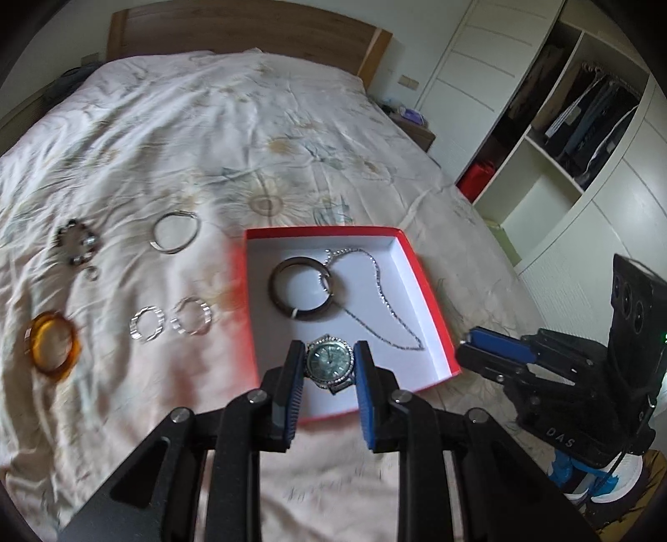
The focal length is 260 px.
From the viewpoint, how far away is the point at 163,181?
31.5 centimetres

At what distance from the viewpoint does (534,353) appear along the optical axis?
0.460ft

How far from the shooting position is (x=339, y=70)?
1.056 metres

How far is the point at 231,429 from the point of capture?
62 mm

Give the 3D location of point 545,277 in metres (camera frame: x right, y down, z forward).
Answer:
(1.057, -0.016, 0.926)

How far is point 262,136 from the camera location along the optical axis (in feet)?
1.555

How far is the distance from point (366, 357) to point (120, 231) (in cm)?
33.3

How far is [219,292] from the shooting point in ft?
0.831

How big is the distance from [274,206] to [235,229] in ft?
0.248

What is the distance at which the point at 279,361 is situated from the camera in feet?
0.789

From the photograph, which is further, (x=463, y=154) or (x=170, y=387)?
(x=463, y=154)

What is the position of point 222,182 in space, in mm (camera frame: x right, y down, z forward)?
(-164, -150, 348)

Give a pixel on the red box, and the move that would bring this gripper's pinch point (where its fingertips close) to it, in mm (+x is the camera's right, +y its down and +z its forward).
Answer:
(429, 308), offset (120, -1, 162)

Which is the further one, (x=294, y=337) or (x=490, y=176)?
(x=490, y=176)

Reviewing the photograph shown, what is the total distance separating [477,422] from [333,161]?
0.519 m

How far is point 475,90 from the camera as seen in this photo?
1.132 metres

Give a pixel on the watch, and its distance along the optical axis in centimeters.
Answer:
[329, 364], 11.3 centimeters

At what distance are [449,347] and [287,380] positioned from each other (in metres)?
0.231

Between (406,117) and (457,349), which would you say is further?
(406,117)
